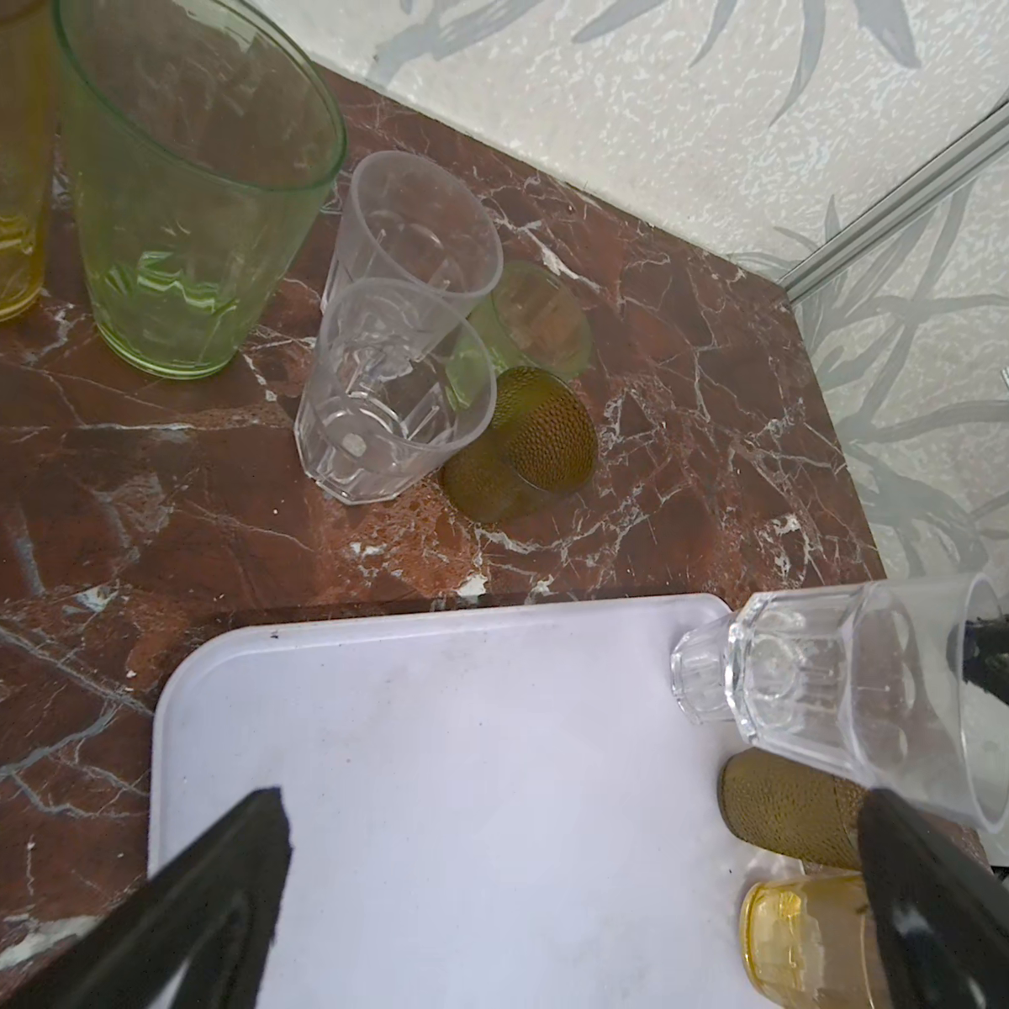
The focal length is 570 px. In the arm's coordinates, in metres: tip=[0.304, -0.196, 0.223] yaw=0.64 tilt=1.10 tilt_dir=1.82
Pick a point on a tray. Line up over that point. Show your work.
Tray: at (516, 863)
Going straight down, the gripper lands at: (273, 836)
Offset right in the picture: about 0.121 m
Offset up in the picture: about -0.014 m
Picture right, in the arm's axes = (cos(yaw), sin(yaw)) = (cos(0.64), sin(0.64)) = (0.802, 0.597)
Picture up, in the arm's axes = (-sin(yaw), cos(yaw)) = (-0.597, 0.802)
Move = offset right * picture right + offset up * picture up = 0.121 * (0.802, 0.597) + (-0.014) * (-0.597, 0.802) = (0.105, 0.061) m
New position = tip + move = (0.304, -0.196) + (0.105, 0.061) = (0.409, -0.135) m
Length of the move = sqrt(0.105^2 + 0.061^2) = 0.121 m
Already lined up (within 0.02 m)? 0.121 >= 0.02, so no
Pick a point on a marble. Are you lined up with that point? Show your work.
Marble: at (39, 516)
Going straight down, the gripper lands at: (273, 836)
Offset right in the picture: about -0.113 m
Offset up in the picture: about 0.108 m
Picture right, in the arm's axes = (cos(yaw), sin(yaw)) = (cos(0.64), sin(0.64)) = (0.802, 0.597)
Picture up, in the arm's axes = (-sin(yaw), cos(yaw)) = (-0.597, 0.802)
Move = offset right * picture right + offset up * picture up = -0.113 * (0.802, 0.597) + 0.108 * (-0.597, 0.802) = (-0.155, 0.019) m
New position = tip + move = (0.304, -0.196) + (-0.155, 0.019) = (0.149, -0.177) m
Length of the move = sqrt((-0.155)^2 + 0.019^2) = 0.156 m
Lined up (within 0.02 m)? 0.156 >= 0.02, so no
